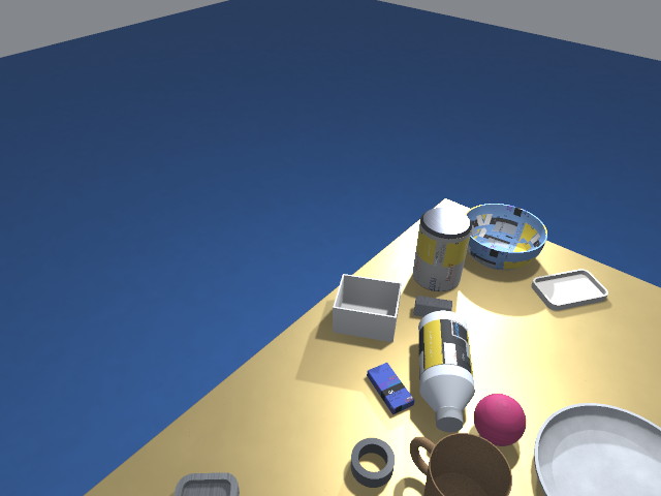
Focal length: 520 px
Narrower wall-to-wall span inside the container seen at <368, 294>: 64 millimeters
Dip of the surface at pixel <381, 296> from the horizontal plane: 90°
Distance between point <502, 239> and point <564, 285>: 128 millimeters
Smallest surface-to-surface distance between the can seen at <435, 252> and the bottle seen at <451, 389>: 98 millimeters
